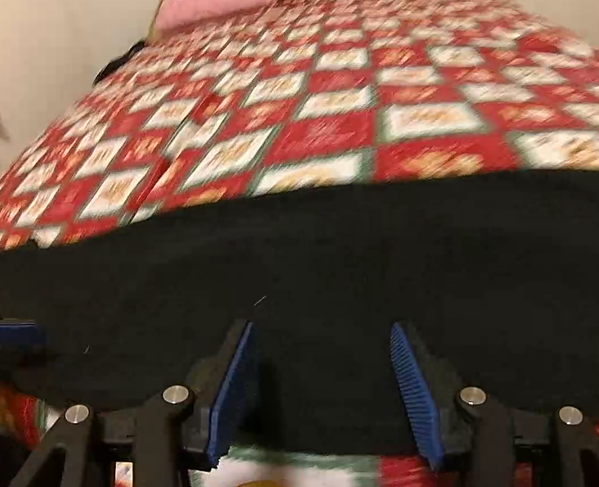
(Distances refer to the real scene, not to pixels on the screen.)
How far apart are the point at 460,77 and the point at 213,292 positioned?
0.41 meters

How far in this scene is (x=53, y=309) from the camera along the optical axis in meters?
0.23

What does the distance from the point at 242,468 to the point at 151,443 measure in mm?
85

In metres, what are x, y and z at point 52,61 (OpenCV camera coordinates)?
(-1.530, -1.085, 1.493)

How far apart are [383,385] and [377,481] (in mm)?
38

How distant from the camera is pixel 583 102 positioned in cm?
24.2

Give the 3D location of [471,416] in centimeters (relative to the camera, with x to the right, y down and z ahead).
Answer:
(3.7, 3.9, 6.3)

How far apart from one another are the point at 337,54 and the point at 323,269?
0.49 meters

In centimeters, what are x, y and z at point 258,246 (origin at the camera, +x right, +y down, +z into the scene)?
(-2.2, 0.1, 18.8)

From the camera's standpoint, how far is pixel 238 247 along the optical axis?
0.19 metres

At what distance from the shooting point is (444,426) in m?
0.06

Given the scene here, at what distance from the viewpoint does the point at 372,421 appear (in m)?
0.12

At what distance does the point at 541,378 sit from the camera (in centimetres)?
9.6

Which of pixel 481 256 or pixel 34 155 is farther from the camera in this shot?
pixel 34 155

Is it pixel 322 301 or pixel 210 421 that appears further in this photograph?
pixel 322 301

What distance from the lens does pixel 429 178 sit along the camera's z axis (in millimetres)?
186

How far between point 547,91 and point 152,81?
845mm

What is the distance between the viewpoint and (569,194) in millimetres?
143

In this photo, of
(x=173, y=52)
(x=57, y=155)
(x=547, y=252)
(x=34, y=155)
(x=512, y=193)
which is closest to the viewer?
(x=547, y=252)

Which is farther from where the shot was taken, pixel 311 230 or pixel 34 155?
pixel 34 155

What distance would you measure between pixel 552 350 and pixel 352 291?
0.297ft

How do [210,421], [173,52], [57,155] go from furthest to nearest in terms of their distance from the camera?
[173,52] > [57,155] > [210,421]

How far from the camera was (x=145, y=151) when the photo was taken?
0.43 meters
